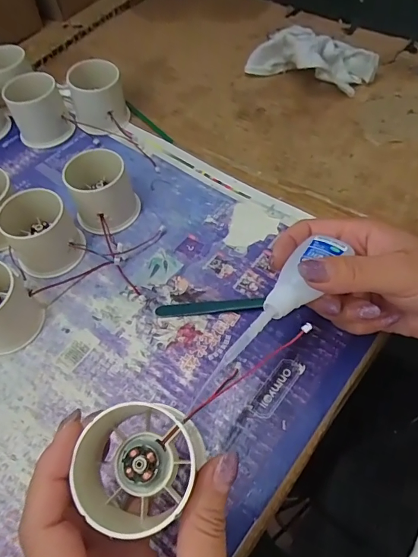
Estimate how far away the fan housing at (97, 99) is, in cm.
42.6
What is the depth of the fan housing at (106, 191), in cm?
36.0
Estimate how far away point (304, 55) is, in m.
0.432
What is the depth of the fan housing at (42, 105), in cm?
42.1
